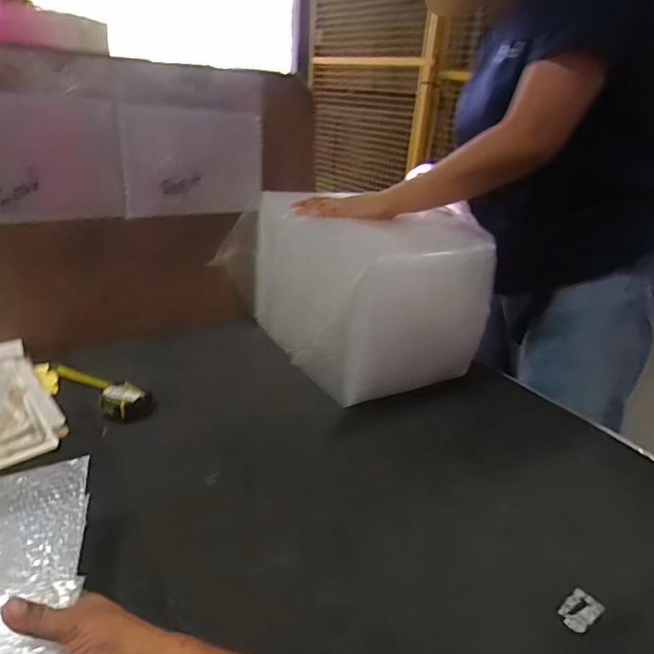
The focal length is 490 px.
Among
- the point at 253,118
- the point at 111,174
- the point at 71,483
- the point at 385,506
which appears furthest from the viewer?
the point at 253,118

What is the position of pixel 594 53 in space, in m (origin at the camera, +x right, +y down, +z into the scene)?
(0.325, -0.332, 0.599)

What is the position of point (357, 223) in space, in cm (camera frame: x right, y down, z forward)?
(4.7, -16.0, 76.6)

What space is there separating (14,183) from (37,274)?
0.460 feet

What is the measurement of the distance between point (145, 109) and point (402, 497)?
0.67 m

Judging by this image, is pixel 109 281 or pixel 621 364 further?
pixel 109 281

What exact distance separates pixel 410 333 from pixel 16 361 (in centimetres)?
60.2

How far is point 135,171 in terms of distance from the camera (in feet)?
2.57

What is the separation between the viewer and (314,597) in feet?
1.56

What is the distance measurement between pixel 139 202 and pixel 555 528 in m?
0.93

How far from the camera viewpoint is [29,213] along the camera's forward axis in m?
0.73

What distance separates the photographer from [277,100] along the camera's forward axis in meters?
1.46

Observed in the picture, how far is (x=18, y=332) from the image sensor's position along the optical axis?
0.78 meters

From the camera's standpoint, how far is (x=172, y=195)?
826mm

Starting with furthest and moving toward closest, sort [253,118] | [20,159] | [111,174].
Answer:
1. [253,118]
2. [111,174]
3. [20,159]

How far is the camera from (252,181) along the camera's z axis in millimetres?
891

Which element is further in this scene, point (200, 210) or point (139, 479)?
point (200, 210)

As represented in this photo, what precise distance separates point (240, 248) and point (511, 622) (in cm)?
70.0

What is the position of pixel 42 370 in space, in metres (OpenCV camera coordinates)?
(-0.428, 0.066, 0.744)

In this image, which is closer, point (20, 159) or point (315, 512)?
point (315, 512)

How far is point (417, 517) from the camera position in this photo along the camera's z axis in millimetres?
528

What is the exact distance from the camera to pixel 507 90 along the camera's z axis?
684mm

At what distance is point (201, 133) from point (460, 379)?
655mm
